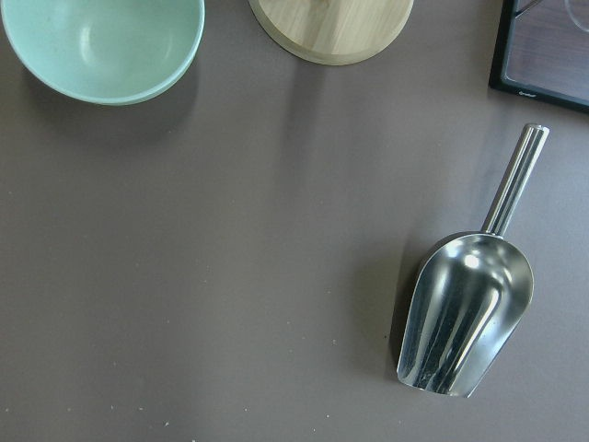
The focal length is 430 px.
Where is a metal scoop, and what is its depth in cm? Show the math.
Location: (471, 299)
Edge pixels: (440, 245), (531, 271)
Size in the image = √((531 − 440)² + (271 − 245)²) = 95 px
True size ≈ 7.7 cm
Distance = focal length × true size / size in the image = 430 × 7.7 / 95 = 34.9 cm
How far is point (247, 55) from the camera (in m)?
0.363
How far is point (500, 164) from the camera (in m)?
0.391
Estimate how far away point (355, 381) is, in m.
0.370
